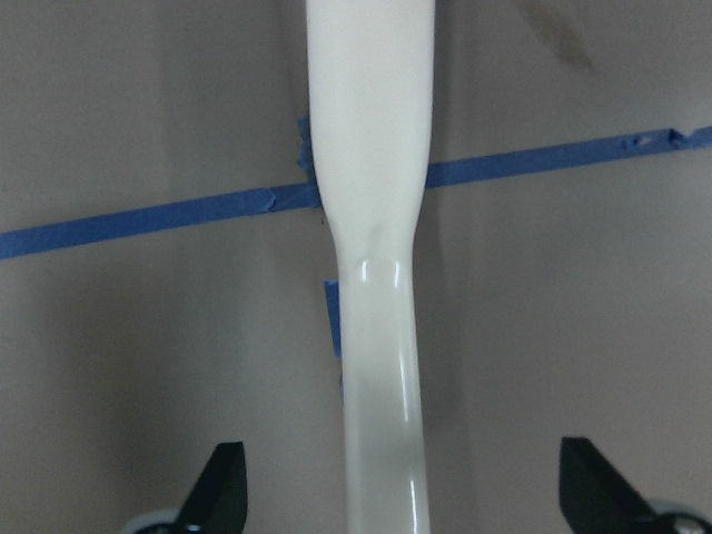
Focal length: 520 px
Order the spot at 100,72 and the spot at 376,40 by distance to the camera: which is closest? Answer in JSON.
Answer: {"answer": "spot at 376,40"}
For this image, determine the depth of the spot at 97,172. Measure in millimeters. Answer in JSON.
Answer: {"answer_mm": 197}
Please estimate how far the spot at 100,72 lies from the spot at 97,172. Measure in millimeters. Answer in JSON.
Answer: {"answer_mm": 36}
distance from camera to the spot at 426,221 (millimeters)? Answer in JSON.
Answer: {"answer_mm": 203}
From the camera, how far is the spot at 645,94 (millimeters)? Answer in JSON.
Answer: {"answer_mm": 215}
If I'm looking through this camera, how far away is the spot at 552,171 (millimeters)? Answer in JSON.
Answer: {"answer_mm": 211}
